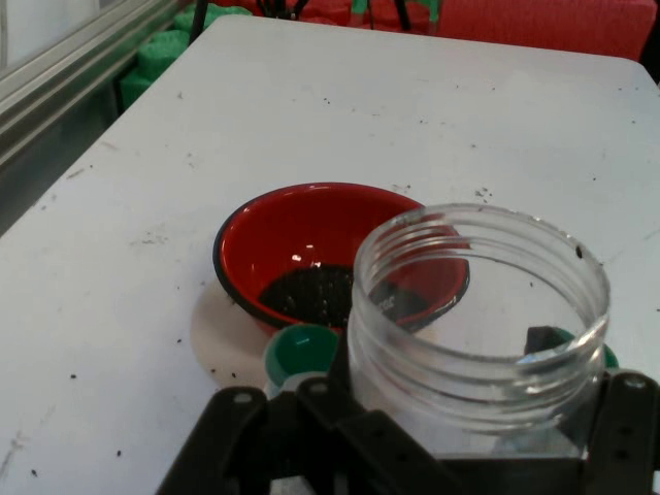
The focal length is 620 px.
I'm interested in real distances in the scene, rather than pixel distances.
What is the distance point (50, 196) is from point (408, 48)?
0.523 m

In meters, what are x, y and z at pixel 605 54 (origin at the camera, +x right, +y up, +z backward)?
(0.402, 0.284, -0.917)

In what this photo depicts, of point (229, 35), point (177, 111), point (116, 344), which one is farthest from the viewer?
point (229, 35)

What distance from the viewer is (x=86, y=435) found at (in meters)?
0.336

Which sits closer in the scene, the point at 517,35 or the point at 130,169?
the point at 130,169

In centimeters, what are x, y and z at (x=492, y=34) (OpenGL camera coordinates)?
(23.9, 31.6, -92.6)

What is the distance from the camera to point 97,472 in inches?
12.59

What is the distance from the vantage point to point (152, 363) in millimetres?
378

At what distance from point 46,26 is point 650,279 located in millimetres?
795

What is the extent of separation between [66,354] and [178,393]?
7.7 centimetres

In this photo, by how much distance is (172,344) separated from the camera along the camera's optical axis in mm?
390

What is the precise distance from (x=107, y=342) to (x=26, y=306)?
2.63 inches

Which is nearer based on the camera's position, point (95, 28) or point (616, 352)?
point (616, 352)

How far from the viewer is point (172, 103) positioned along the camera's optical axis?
2.188 feet

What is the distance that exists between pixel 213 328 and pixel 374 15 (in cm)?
86.5

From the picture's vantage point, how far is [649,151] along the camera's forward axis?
25.43 inches

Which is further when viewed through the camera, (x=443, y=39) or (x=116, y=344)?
(x=443, y=39)

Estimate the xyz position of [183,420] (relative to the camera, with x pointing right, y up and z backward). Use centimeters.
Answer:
(-8.1, -9.5, -34.7)

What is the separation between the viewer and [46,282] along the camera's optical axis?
1.410 ft

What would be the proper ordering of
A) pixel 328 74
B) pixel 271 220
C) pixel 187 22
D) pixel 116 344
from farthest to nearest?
pixel 187 22 → pixel 328 74 → pixel 271 220 → pixel 116 344

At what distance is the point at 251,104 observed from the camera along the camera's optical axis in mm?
677

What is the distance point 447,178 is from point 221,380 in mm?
305

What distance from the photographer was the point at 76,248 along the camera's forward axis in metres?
0.461
